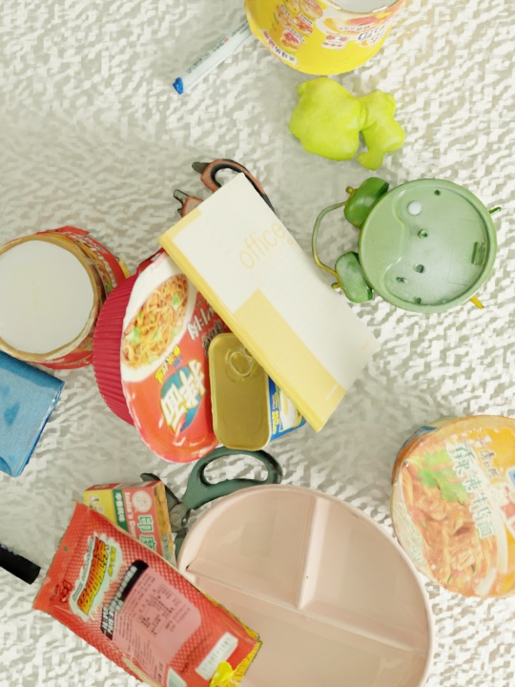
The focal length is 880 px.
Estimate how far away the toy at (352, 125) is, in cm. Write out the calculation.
Edge pixels: (292, 112), (404, 139)
Actual size ~ 10.5 cm
Size in pixels = sqrt((404 - 292)**2 + (139 - 112)**2) = 115 px
Distance = focal length * actual size / size in pixels = 880 * 10.5 / 115 = 80.3 cm
